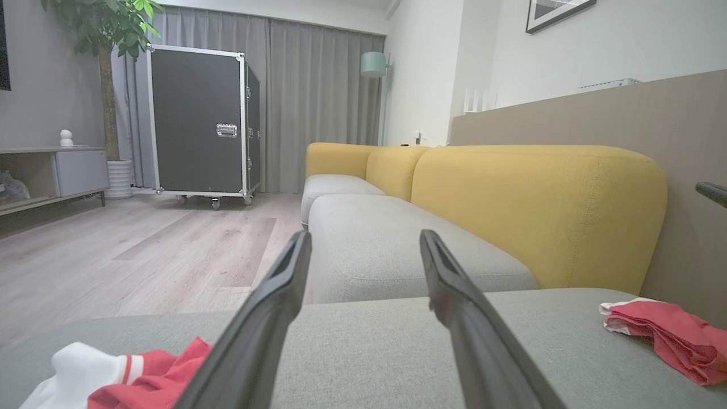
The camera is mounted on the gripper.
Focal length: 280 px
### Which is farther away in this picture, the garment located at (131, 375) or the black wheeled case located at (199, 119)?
The black wheeled case.

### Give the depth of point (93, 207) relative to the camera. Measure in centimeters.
220 cm.

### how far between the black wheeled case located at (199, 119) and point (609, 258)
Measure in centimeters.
264 cm.

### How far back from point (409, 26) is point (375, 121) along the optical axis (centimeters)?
98 cm.

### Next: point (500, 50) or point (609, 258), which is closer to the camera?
Point (609, 258).

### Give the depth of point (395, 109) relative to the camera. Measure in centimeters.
303 cm.

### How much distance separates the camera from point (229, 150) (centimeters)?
232 cm.

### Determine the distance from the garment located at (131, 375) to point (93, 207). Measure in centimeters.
284 cm.

